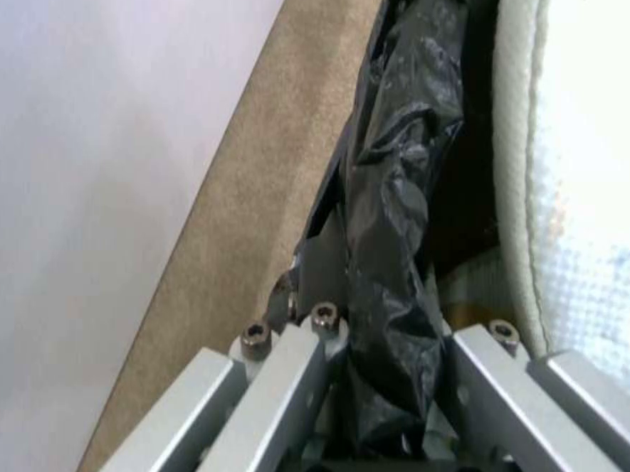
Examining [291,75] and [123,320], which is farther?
[291,75]

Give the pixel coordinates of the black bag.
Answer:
(394, 212)

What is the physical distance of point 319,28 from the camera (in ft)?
2.454

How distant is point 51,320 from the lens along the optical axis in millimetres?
310

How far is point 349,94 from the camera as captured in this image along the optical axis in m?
0.677

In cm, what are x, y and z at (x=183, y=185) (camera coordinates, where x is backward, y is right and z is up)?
(-48.8, -18.2, 5.3)

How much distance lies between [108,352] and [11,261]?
18.5 cm

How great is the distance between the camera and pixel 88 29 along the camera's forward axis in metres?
0.268

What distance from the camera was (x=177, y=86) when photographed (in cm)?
40.6

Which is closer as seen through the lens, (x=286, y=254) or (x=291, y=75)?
(x=286, y=254)

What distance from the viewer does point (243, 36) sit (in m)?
0.560

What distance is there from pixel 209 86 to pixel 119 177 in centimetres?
18.4

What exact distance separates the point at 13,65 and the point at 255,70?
48.7 cm

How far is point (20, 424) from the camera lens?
1.004 ft

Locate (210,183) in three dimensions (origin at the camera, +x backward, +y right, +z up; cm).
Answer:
(-56.9, -16.9, 6.4)

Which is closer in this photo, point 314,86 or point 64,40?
point 64,40

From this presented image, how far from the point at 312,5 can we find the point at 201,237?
1.594 ft

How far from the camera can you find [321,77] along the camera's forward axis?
2.259 ft
